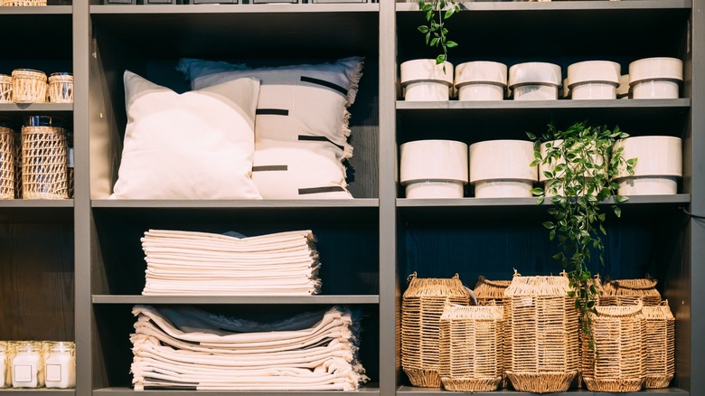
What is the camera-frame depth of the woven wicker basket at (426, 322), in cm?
200.8
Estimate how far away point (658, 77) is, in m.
1.980
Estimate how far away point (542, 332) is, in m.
1.913
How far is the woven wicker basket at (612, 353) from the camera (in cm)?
191.3
